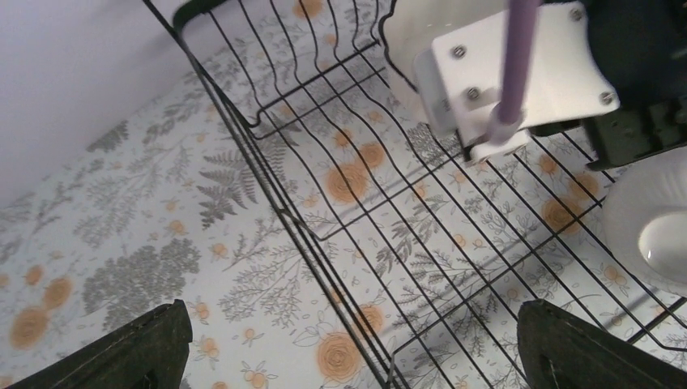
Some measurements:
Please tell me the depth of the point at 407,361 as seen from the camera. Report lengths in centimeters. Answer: ~32 cm.
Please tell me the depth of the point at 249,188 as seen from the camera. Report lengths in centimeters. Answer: ~39 cm.
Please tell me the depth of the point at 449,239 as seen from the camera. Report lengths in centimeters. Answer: ~35 cm.
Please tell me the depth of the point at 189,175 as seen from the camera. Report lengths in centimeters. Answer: ~41 cm.
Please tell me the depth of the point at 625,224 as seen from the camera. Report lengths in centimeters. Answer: ~26 cm.
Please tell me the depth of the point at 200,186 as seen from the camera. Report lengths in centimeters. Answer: ~40 cm.
